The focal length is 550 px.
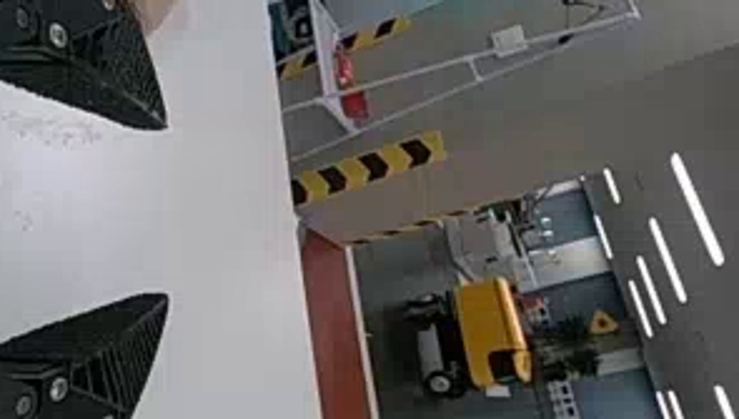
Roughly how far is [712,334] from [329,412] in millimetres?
6153

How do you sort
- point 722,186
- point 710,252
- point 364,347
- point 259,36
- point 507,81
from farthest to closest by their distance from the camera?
point 710,252, point 722,186, point 364,347, point 507,81, point 259,36

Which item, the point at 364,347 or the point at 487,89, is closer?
the point at 487,89

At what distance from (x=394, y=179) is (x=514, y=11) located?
0.87 metres

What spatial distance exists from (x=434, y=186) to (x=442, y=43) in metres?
0.64

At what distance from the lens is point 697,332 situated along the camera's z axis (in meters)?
7.37

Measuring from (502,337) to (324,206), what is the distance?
6.457 feet

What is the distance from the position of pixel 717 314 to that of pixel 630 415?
6598mm

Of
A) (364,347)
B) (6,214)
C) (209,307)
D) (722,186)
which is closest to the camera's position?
(6,214)

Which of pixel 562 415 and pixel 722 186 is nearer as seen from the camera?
pixel 722 186

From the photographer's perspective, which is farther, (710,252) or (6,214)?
(710,252)

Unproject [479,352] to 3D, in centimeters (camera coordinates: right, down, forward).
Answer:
(78.3, 101.6, 388.7)

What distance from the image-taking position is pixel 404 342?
12.722 ft

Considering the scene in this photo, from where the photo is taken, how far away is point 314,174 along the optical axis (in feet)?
7.81

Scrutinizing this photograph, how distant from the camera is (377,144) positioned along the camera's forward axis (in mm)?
2321

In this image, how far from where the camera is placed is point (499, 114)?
7.082 ft

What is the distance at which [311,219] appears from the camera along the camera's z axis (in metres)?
2.66

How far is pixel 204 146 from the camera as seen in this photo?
1.590ft

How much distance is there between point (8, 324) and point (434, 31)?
2.33 metres

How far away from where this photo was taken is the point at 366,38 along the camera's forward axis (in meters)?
2.52

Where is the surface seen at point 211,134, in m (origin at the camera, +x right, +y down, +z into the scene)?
(-0.147, -0.070, 0.504)

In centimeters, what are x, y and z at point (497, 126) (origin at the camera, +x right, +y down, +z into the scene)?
(50.2, -32.7, 215.2)

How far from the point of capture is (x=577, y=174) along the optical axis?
269.6 centimetres
